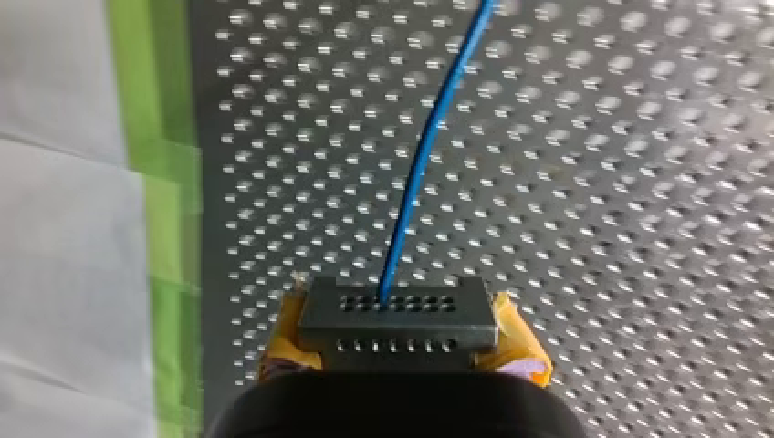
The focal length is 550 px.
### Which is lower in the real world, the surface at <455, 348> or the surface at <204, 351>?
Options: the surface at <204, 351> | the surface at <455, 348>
the surface at <204, 351>

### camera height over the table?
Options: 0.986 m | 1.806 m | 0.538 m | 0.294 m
0.294 m

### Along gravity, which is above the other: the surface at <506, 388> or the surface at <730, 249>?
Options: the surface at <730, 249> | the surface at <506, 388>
the surface at <506, 388>

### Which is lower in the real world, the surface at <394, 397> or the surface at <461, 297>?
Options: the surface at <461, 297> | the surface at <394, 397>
the surface at <461, 297>

